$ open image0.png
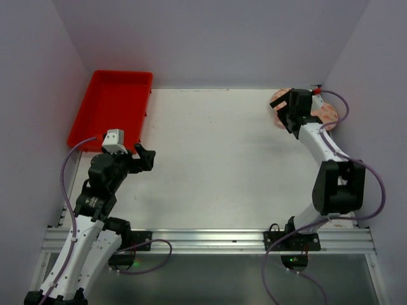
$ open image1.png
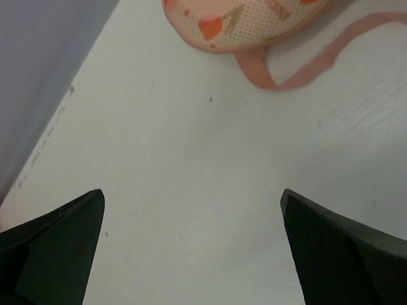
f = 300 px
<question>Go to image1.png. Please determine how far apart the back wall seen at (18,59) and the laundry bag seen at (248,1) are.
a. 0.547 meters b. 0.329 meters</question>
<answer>b</answer>
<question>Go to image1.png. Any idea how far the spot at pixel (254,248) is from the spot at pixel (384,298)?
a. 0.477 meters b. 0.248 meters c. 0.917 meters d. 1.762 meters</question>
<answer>b</answer>
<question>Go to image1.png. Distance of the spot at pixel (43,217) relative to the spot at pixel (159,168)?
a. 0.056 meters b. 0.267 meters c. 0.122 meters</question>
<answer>b</answer>
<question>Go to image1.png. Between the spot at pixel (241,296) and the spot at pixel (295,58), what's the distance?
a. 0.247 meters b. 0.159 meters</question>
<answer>a</answer>
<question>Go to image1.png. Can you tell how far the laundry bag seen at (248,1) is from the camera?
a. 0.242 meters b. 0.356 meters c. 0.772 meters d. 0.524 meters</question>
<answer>a</answer>
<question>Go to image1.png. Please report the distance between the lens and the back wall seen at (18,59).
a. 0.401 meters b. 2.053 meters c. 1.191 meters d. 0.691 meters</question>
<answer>a</answer>
